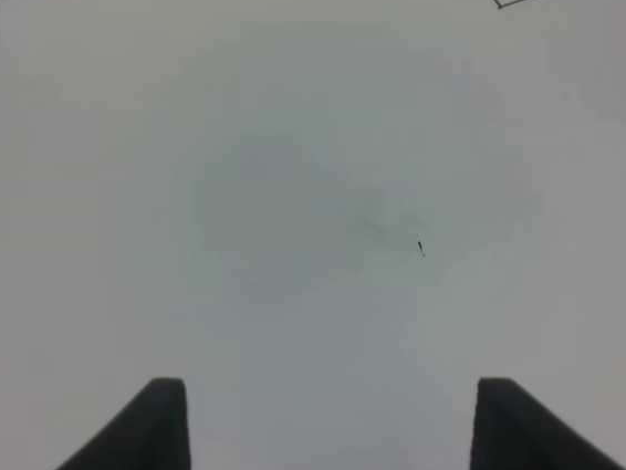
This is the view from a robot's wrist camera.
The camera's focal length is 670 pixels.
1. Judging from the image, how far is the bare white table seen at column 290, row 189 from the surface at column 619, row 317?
The vector from the bare white table seen at column 290, row 189 to the surface at column 619, row 317 has a length of 20.6 cm.
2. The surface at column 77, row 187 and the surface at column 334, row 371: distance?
The surface at column 334, row 371 lies at a distance from the surface at column 77, row 187 of about 22.3 cm.
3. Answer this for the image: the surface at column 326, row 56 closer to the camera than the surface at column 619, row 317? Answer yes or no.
No
